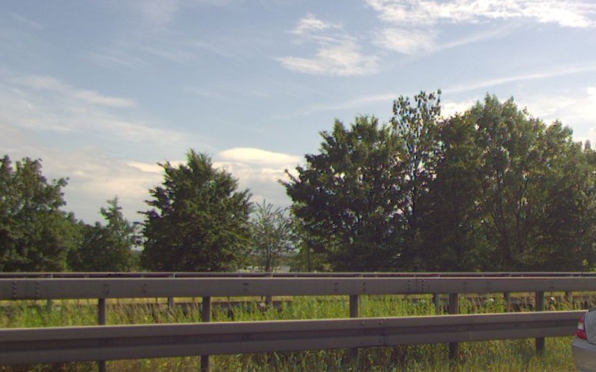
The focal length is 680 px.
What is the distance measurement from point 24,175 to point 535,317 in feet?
127

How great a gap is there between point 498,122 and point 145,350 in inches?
1244

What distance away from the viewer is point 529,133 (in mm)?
34162

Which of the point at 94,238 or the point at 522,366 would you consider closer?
the point at 522,366

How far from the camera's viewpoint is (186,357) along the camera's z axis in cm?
743

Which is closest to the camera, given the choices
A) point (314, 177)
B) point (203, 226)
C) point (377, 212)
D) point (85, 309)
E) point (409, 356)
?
point (85, 309)

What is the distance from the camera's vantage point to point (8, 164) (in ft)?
132

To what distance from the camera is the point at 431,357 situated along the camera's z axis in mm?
7632

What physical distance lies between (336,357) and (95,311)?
3.05 m

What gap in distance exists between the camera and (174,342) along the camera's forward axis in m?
6.55

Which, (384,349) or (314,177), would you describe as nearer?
(384,349)

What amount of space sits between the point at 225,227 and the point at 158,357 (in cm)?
3140

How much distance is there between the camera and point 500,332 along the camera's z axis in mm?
7799

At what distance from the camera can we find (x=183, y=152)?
132 feet

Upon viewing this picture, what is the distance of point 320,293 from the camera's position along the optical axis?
27.0ft

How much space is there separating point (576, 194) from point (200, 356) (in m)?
34.5

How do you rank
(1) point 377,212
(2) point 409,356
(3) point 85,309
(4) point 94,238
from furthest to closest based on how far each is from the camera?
1. (4) point 94,238
2. (1) point 377,212
3. (2) point 409,356
4. (3) point 85,309

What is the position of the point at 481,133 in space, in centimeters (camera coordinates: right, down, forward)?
(995, -278, 3640)

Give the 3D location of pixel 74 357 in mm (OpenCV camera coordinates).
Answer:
(-2071, 1559, 6635)

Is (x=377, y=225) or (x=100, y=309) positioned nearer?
(x=100, y=309)

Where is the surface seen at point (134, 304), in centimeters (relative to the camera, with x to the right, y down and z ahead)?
(-174, 124, 758)

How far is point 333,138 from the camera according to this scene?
35.7 m

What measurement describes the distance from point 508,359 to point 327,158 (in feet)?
91.1
